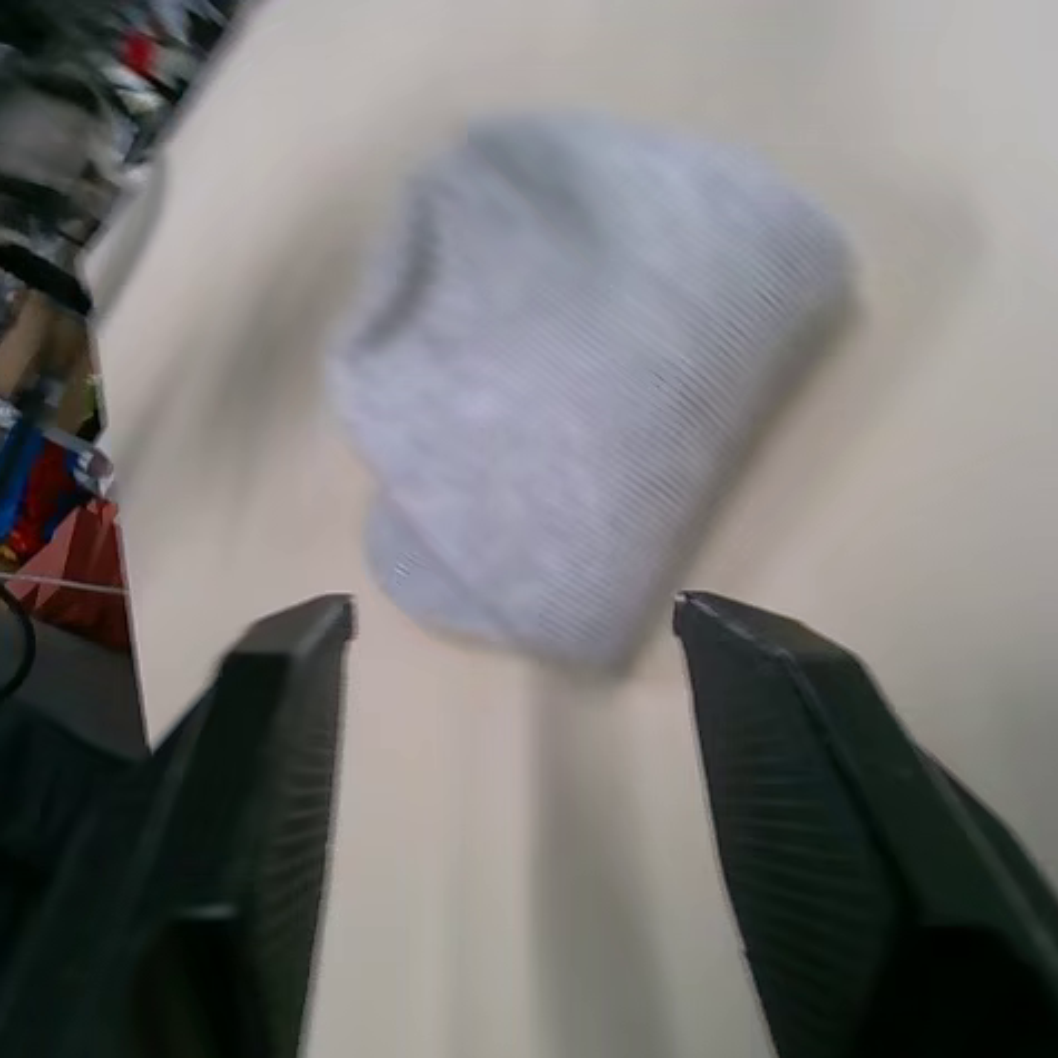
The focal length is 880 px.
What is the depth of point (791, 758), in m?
0.070
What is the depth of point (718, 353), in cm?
14.2
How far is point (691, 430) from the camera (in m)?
0.143
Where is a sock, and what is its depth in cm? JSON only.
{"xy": [591, 424], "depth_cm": 15.2}
